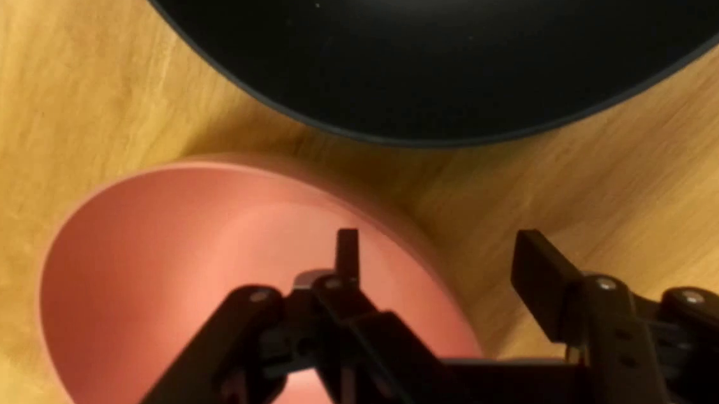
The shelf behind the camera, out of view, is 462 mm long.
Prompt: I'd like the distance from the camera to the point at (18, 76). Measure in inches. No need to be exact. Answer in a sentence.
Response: In camera coordinates, the point at (18, 76) has a depth of 8 inches.

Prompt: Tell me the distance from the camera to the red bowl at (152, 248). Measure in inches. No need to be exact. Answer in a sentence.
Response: The red bowl at (152, 248) sits 8 inches from the camera.

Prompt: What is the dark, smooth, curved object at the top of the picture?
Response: A black bowl

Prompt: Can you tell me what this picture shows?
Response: A robot gripper's black fingers are over a pink bowl on a wooden surface, with a black bowl beside it.

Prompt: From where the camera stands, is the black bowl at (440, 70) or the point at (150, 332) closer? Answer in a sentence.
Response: Out of the black bowl at (440, 70) and the point at (150, 332), closest to the camera is the black bowl at (440, 70).

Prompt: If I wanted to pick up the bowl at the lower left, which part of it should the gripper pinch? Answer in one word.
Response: Rim

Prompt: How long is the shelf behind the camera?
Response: The shelf is 462 mm long.

